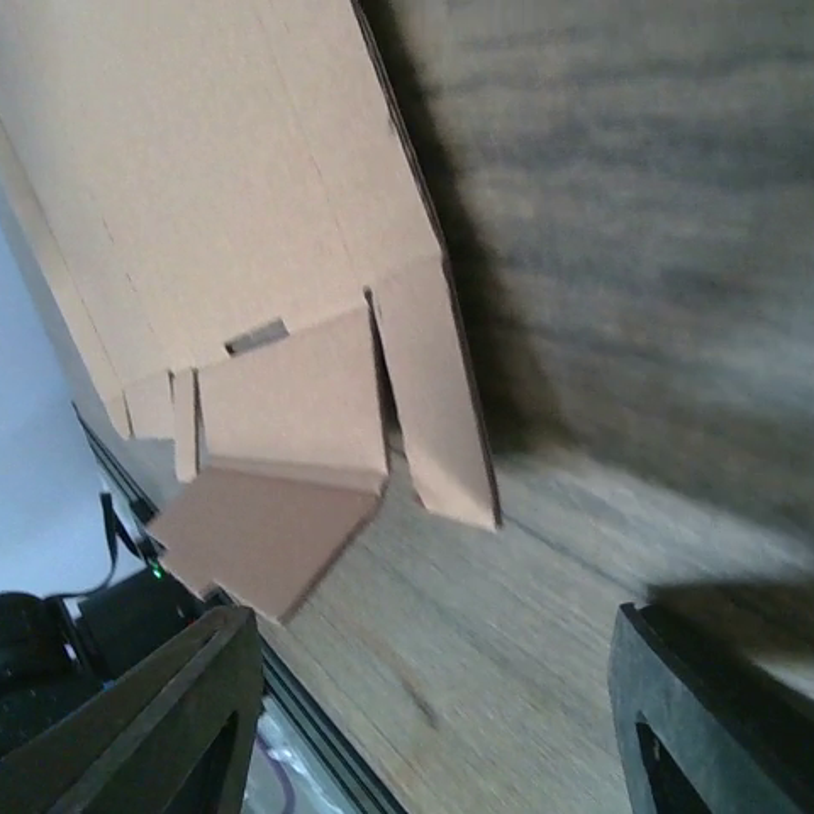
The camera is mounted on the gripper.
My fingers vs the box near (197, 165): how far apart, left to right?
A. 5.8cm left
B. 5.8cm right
A
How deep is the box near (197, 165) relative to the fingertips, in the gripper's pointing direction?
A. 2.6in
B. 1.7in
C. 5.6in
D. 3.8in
D
